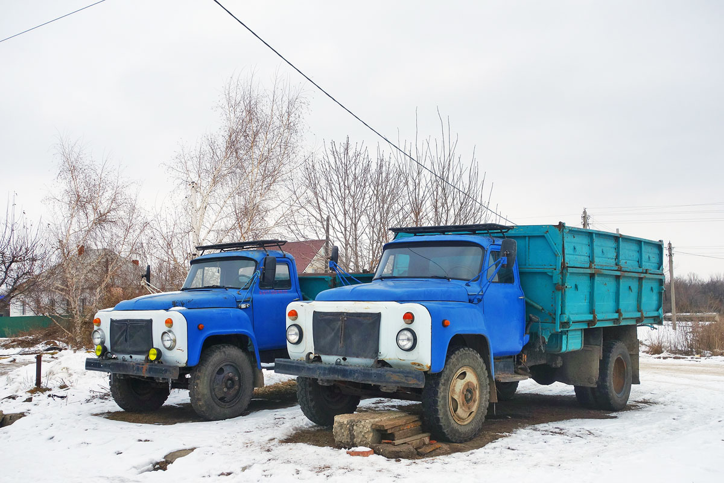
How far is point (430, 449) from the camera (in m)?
6.395
